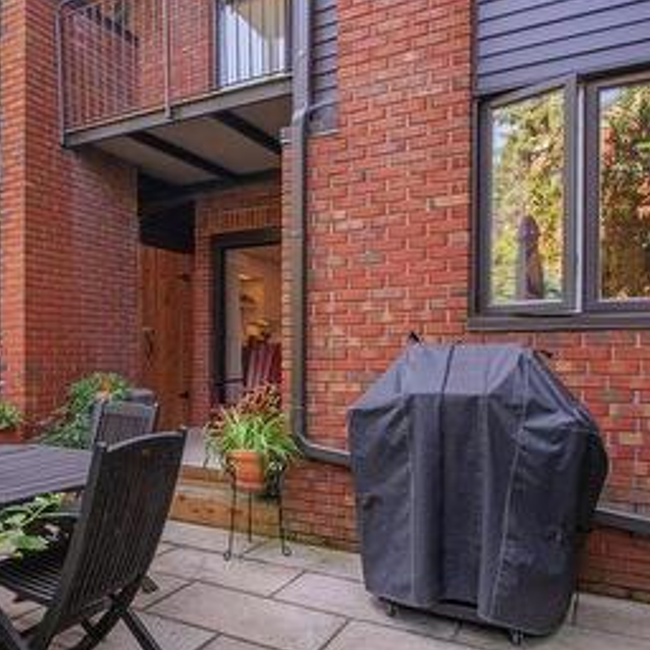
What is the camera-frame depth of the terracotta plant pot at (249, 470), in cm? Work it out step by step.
Edge pixels: (250, 449), (250, 492)
Physical size parallel to the image plane ≈ 26.6 cm
Size in the image = 492 − 449 = 43 px
Focal length ≈ 640 px
Depth = focal length × physical size ÷ size in the image = 640 × 26.6 ÷ 43 = 395.9 cm
